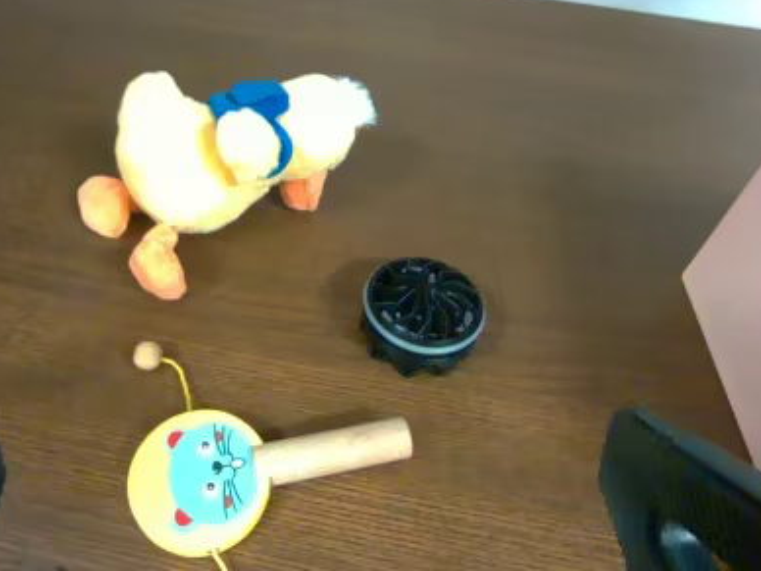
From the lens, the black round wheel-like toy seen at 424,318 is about 26.6 cm away.
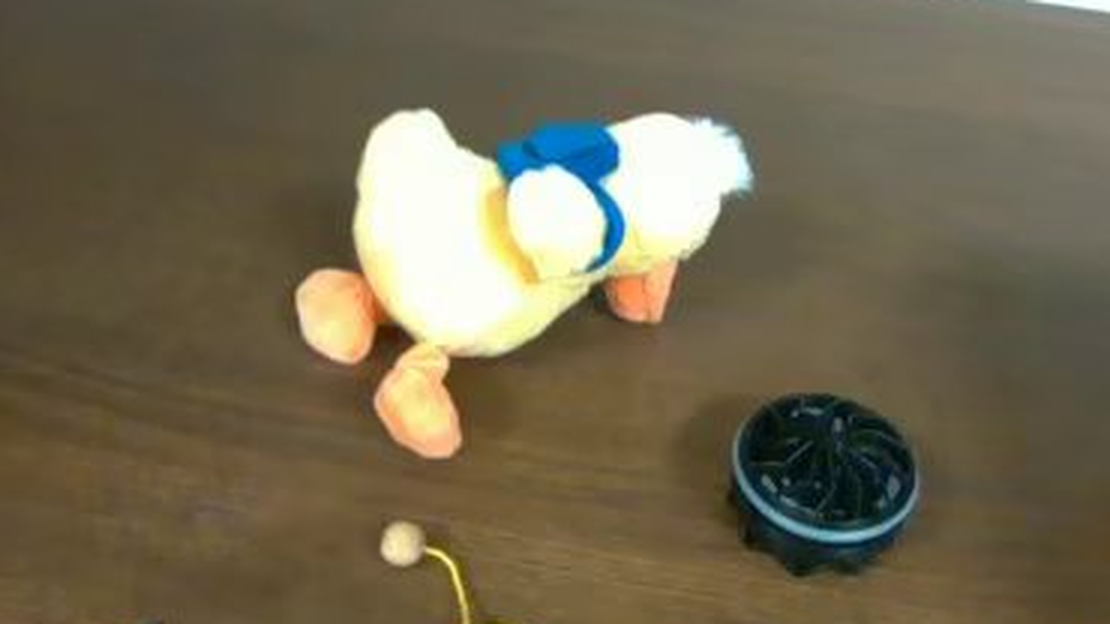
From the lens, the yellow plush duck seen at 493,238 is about 28.0 cm away.
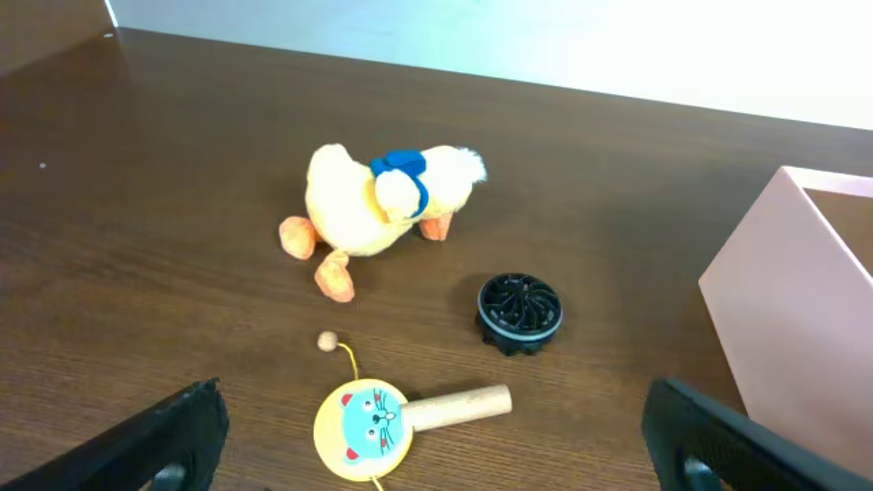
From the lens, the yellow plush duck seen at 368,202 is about 28.0 cm away.
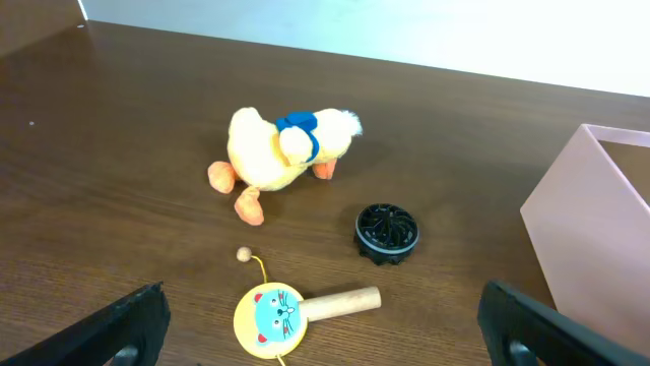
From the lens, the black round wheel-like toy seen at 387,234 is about 26.7 cm away.
